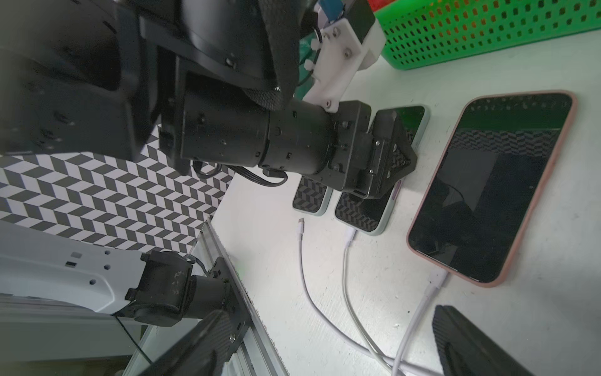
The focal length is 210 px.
- fingertip offset to the pink-cased phone (meters): 0.14 to the right / 0.02 up / 0.09 forward
